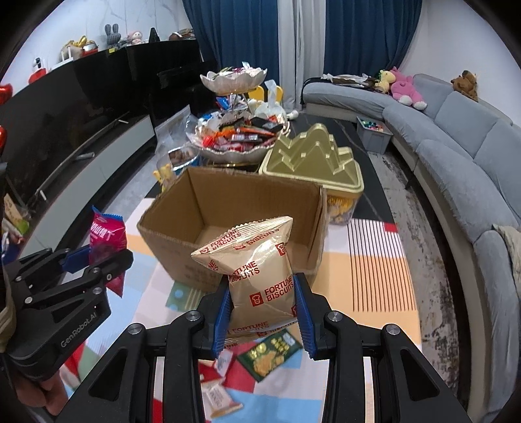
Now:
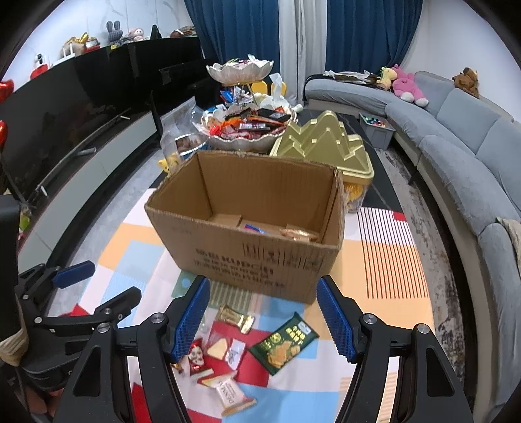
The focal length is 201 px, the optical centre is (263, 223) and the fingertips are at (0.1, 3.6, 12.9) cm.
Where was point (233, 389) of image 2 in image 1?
[220, 393]
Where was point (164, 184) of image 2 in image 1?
[156, 202]
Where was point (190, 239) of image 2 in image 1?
[179, 257]
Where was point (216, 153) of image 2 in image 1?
[205, 170]
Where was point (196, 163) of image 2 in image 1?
[187, 179]
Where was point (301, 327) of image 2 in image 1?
[285, 338]
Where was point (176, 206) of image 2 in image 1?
[166, 223]
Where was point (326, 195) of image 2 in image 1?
[313, 211]
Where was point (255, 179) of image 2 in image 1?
[243, 196]
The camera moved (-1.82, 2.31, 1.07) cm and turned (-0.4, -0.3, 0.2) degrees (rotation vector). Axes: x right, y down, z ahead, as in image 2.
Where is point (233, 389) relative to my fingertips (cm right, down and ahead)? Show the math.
In image 1: (220, 393)
Lens distortion: too large to triangulate
Depth by eye ≈ 18.4 cm
Right of the camera ≈ -3.8 cm
Down from the camera ≈ 20.4 cm
From the fingertips = (right, down, depth) - fingertips = (-3.8, 20.4, 18.4) - (0.1, 3.6, 12.9) = (-3.9, 16.8, 5.5) cm
Would the fingertips close on that exact spot? no
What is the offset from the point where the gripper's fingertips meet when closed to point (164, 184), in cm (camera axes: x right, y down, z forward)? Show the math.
In image 1: (156, 202)
Lens distortion: too large to triangulate
Depth by eye ≈ 25.2 cm
Right of the camera ≈ -13.7 cm
Down from the camera ≈ -5.5 cm
From the fingertips = (right, down, depth) - fingertips = (-13.7, -5.5, 25.2) - (0.1, 3.6, 12.9) = (-13.8, -9.1, 12.3) cm
Would the fingertips close on that exact spot? no
